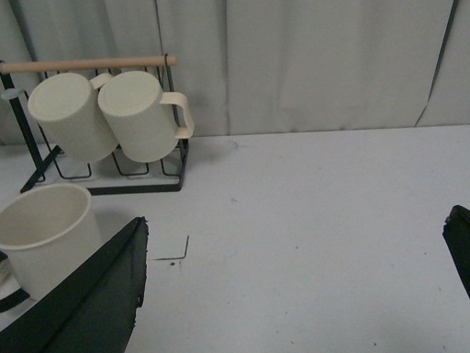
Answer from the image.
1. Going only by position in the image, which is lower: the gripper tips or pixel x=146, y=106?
the gripper tips
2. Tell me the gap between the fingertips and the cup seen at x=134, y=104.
~36.0 cm
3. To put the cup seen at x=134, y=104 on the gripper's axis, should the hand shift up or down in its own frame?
down
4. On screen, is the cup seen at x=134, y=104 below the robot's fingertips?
no
